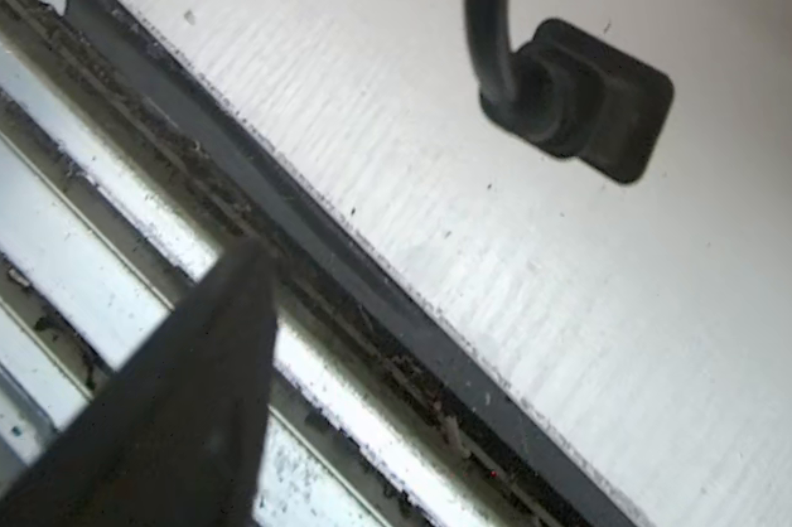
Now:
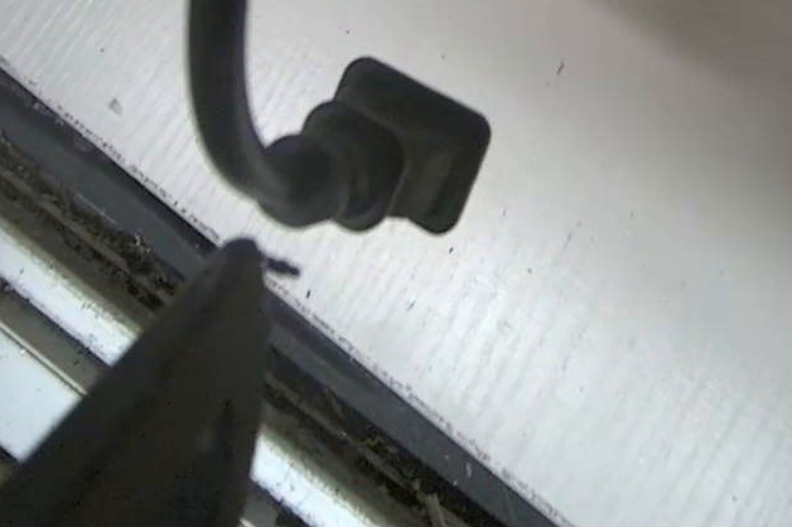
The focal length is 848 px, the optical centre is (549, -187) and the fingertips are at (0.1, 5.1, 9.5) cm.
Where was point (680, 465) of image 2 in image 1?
[691, 416]
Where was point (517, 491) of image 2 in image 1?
[534, 420]
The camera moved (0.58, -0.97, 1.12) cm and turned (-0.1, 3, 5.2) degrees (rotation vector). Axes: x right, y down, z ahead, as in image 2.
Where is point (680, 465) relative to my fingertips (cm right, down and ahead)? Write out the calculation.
In image 1: (691, 416)
Lens distortion: small
Corrected for the turn = (691, 416) rotated by (0.1, -3, -5.2) degrees = (699, 395)
Disparity in y = 395 - 465 = -70 px
Pixels from centre = 395 - (-187) = 582 px
Depth = (focal length * move down - pixels from centre * move ahead) / disparity = (848 * (-0.97) - 582 * 1.12) / (-70) = (-822.56 - 651.84) / (-70) = -1474.4 / (-70) = 21.1 cm
Right of the camera ≈ 3.2 cm
Down from the camera ≈ 15.2 cm
Offset = (right, down, depth) - fingertips = (3.2, 15.2, 21.1) - (0.1, 5.1, 9.5) = (3.1, 10.1, 11.6) cm
Between the fingers? no
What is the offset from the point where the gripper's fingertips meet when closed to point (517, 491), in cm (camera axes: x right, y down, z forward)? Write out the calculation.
In image 1: (534, 420)
Lens distortion: small
Corrected for the turn = (534, 420) rotated by (0.1, -3, -5.2) degrees = (545, 419)
Disparity in y = 419 - 491 = -72 px
Pixels from centre = 419 - (-187) = 606 px
Depth = (focal length * move down - pixels from centre * move ahead) / disparity = (848 * (-0.97) - 606 * 1.12) / (-72) = (-822.56 - 678.72) / (-72) = -1501.28 / (-72) = 20.9 cm
Right of the camera ≈ -0.8 cm
Down from the camera ≈ 15.6 cm
Offset = (right, down, depth) - fingertips = (-0.8, 15.6, 20.9) - (0.1, 5.1, 9.5) = (-0.9, 10.5, 11.4) cm
Between the fingers? no
